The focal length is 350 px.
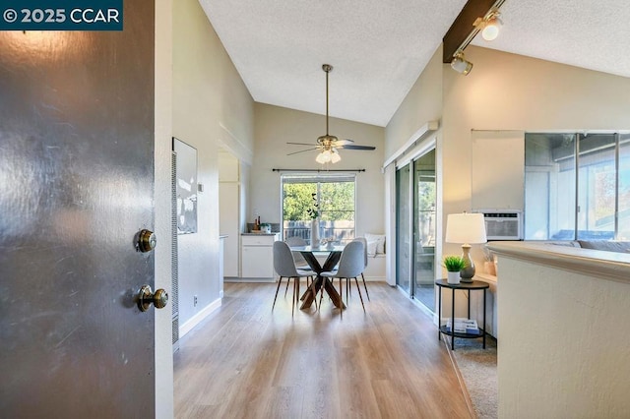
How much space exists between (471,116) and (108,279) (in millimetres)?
3683

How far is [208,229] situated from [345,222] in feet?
10.8

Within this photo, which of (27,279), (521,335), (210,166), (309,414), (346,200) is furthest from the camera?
(346,200)

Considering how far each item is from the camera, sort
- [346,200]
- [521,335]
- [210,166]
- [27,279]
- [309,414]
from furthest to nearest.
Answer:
[346,200], [210,166], [309,414], [521,335], [27,279]

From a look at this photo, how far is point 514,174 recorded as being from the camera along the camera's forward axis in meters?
3.65

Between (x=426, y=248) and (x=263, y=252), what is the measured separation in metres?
2.92

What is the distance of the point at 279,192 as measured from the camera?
6.76m

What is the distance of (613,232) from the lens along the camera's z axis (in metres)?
3.82

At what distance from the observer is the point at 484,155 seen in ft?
11.9

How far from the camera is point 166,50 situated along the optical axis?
4.03ft

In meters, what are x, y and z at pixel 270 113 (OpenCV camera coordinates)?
(-0.88, -1.88, 6.80)

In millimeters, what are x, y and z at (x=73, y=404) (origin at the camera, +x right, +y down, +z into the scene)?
(-474, 383, 679)

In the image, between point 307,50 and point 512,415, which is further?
point 307,50

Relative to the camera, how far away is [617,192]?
12.6 feet

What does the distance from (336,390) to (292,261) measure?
2.07 meters

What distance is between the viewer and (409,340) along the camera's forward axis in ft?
10.7

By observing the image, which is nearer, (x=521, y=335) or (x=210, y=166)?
(x=521, y=335)

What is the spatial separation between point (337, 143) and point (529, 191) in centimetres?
220

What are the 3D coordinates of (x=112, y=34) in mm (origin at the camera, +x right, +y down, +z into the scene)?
(-476, -411, 816)

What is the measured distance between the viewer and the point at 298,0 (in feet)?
10.6

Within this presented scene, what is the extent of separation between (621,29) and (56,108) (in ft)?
13.5

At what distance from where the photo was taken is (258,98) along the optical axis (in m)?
6.57

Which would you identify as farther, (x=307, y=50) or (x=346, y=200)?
(x=346, y=200)
